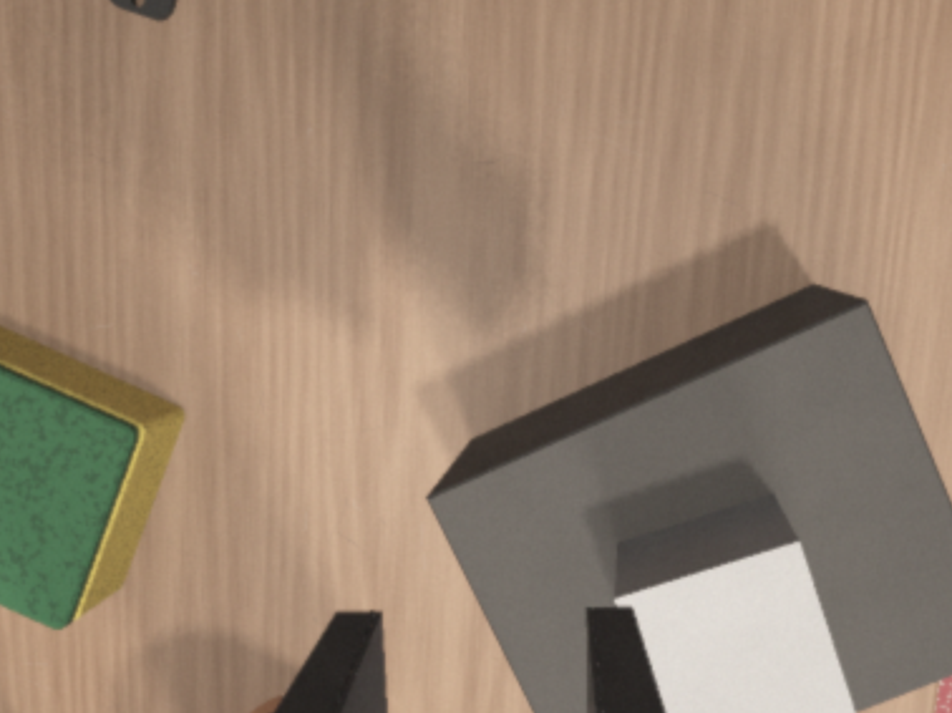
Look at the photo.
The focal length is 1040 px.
In the gripper's frame of reference, is the box at (708, 452) up or down from the jaws' axis, and how much? Give it in cm.
Answer: up by 0.8 cm
How far are you from the cube at (731, 628)? Measure from the fingertips. Give it in cm.
Answer: 8.2 cm
Current distance from fingertips to point (23, 668)? Give it in cm.
Answer: 27.4 cm
Looking at the image, how far left or right of the fingertips is the box at (708, 452)? Give it in cm.
Answer: right by 4.7 cm
